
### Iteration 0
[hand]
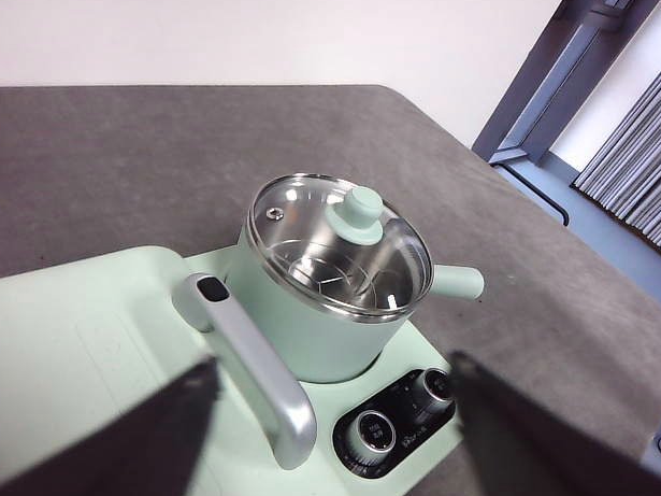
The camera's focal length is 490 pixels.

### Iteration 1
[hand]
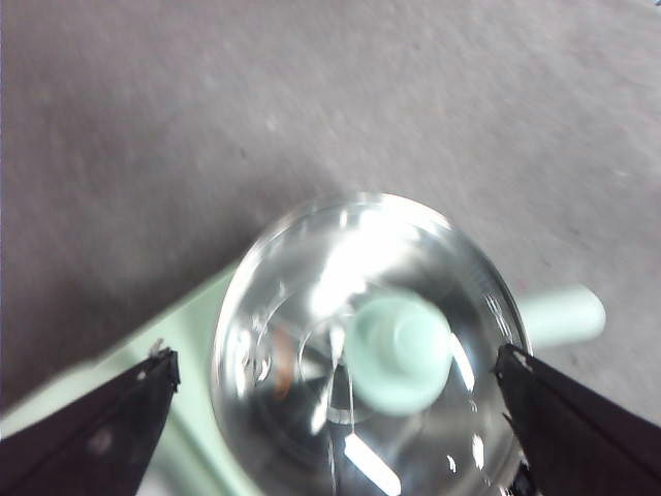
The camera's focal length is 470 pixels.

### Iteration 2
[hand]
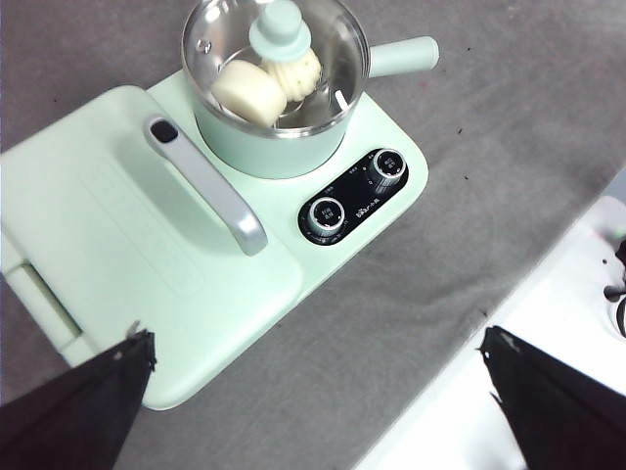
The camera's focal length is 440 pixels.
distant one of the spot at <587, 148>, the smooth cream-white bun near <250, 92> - The spot at <587, 148>.
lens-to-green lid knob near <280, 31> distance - 33.8 centimeters.
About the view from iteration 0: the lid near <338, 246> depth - 37.8 centimeters.
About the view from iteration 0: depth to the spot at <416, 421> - 39.4 centimeters.
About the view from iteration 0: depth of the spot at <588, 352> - 65.6 centimeters.
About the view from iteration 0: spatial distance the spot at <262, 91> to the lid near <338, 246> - 57.5 centimeters.
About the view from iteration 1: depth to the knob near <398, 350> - 18.1 centimeters.
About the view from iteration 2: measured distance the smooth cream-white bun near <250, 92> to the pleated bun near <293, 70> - 4.0 centimeters.
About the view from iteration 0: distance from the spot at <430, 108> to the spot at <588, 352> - 89.6 centimeters.
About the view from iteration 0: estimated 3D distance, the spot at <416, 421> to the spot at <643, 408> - 39.4 centimeters.
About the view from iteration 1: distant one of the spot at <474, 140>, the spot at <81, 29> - The spot at <474, 140>.
